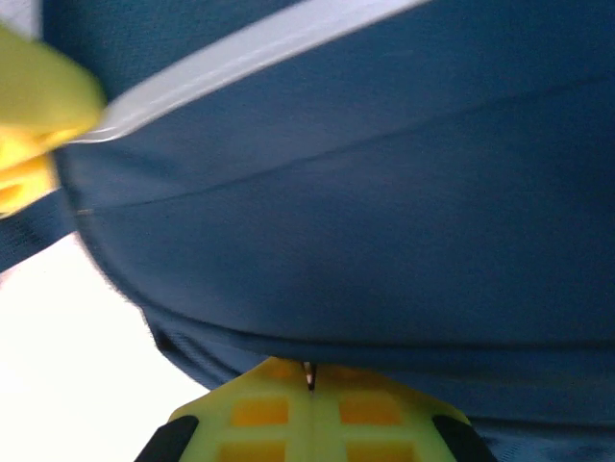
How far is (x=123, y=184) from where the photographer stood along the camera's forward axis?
0.105 meters

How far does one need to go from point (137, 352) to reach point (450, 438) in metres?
0.192

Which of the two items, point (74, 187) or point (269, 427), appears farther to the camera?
point (74, 187)

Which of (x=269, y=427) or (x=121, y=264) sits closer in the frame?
(x=269, y=427)

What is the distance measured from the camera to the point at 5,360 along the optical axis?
213 millimetres

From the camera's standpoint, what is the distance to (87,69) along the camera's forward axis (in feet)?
0.321

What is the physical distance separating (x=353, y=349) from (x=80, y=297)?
0.597ft

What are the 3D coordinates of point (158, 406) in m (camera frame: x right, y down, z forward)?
(-0.083, 0.095, 0.206)

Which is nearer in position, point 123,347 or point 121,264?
point 121,264

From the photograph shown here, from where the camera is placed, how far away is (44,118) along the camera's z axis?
80 millimetres

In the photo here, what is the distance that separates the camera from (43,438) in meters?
0.213

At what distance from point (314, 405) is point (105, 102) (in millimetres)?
91

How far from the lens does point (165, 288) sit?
11.0 cm

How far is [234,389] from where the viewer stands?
0.236 feet

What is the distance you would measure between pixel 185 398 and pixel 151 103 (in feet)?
0.548

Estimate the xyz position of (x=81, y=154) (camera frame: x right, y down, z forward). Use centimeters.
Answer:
(-6.2, -2.2, 10.1)

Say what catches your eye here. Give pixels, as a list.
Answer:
- student bag [384, 192]

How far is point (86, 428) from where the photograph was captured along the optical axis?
0.210m
